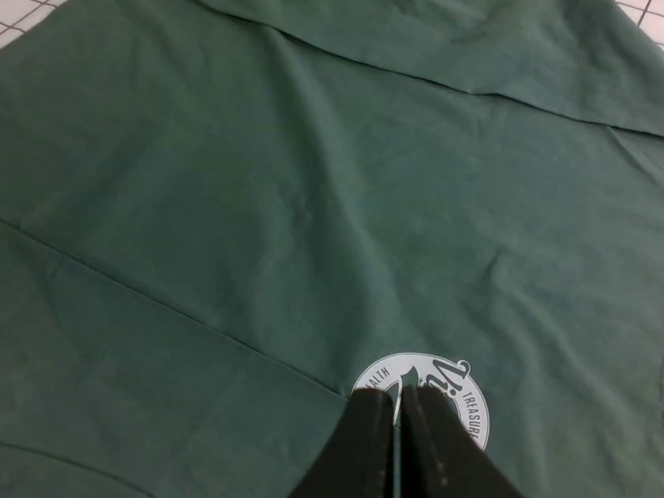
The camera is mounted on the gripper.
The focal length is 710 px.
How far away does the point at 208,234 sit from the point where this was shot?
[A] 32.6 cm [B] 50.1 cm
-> B
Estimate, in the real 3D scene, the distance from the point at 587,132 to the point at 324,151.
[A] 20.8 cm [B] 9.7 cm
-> A
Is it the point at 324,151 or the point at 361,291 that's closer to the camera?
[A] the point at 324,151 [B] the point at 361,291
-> B
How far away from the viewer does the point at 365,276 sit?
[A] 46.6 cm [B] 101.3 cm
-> A
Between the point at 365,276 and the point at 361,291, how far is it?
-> 1.3 cm
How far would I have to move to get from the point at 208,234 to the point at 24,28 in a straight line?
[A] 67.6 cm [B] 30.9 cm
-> B
